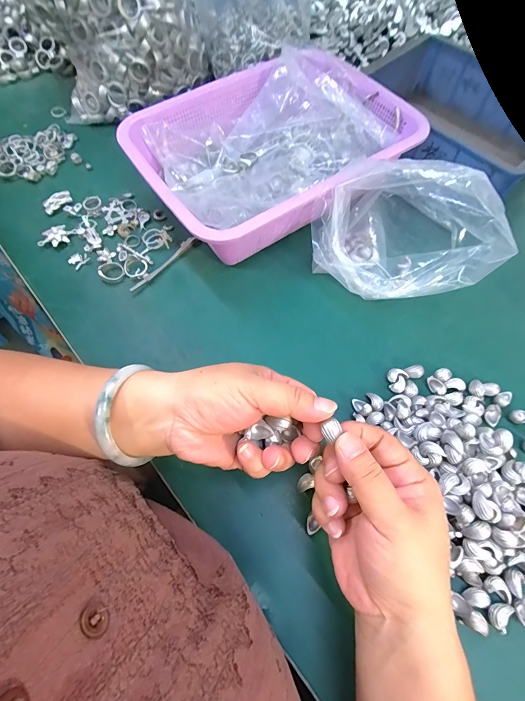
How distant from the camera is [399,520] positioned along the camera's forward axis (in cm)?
17.9

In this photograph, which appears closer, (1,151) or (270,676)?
(270,676)

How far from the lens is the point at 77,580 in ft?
0.50

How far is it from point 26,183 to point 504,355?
0.62 meters

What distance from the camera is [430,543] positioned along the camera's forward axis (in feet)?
0.59

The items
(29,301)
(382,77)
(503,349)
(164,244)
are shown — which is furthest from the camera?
(29,301)

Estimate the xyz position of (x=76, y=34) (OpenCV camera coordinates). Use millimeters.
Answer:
(-235, -398, 426)

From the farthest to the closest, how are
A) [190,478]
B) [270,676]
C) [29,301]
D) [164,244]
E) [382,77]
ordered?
[29,301]
[382,77]
[164,244]
[190,478]
[270,676]

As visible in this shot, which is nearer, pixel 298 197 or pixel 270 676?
pixel 270 676

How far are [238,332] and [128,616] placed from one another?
0.25m

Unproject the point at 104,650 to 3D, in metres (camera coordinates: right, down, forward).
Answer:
(-0.067, 0.126, 0.142)

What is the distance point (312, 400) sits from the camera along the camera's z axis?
208 millimetres

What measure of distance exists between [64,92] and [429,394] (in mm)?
659

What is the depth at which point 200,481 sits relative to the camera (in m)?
0.30

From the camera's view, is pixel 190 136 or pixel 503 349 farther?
pixel 190 136

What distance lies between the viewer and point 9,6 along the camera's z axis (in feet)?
1.82

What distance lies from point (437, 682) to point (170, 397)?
0.20 metres

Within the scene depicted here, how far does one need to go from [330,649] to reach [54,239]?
1.561ft

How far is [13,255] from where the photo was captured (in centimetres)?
39.8

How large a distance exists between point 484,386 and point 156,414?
296 mm

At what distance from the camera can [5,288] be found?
740mm

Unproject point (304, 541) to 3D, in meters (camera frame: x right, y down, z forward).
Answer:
(0.034, 0.154, 0.273)

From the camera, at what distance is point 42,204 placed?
433mm
